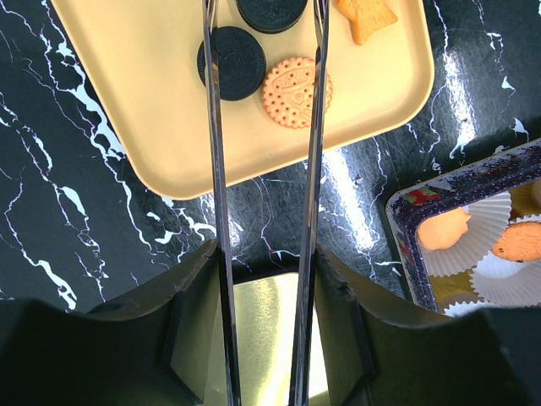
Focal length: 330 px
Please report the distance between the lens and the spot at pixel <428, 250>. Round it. ~25 centimetres
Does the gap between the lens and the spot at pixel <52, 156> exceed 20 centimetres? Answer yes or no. yes
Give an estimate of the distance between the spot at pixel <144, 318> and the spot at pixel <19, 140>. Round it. ~26 centimetres
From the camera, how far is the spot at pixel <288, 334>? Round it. ~30 centimetres
